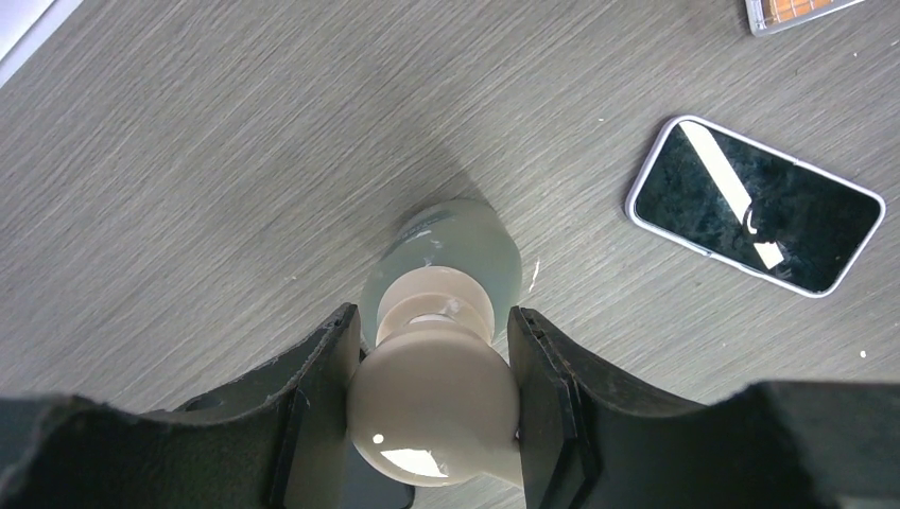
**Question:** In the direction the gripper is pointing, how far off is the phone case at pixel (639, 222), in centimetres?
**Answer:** 12.8 cm

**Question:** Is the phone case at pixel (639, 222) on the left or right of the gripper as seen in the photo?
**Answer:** right

